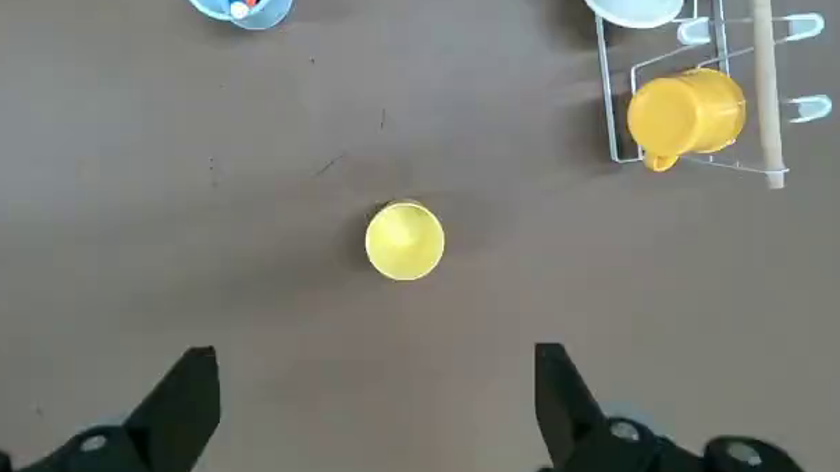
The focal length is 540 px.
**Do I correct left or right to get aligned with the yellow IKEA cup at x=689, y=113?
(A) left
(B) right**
B

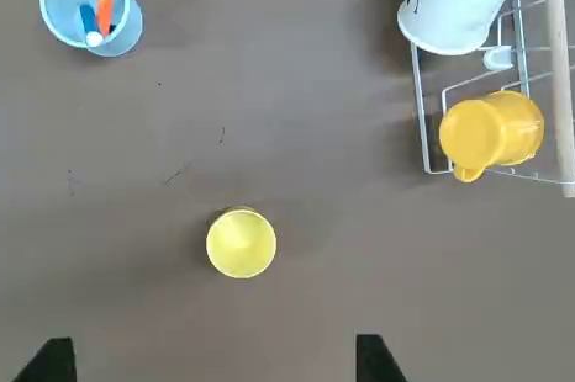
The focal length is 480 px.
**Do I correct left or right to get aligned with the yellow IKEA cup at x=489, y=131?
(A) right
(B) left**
A

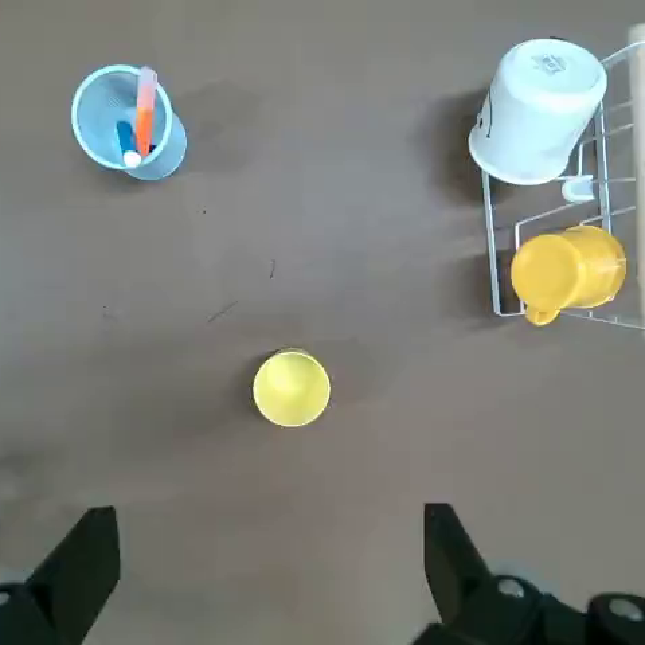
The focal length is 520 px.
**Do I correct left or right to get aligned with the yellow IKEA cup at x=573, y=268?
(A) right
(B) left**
A

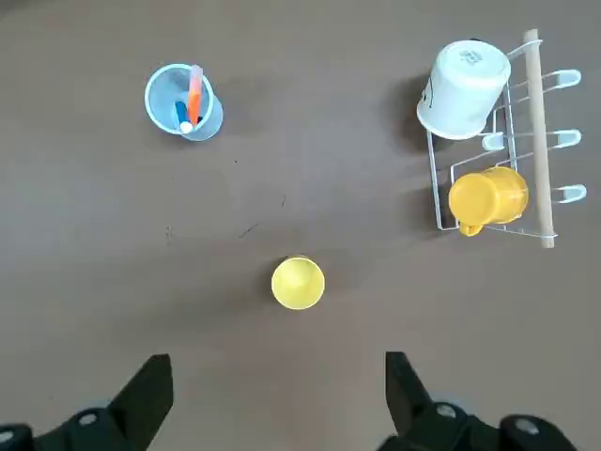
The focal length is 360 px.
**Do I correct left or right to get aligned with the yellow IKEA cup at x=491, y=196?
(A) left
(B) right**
B

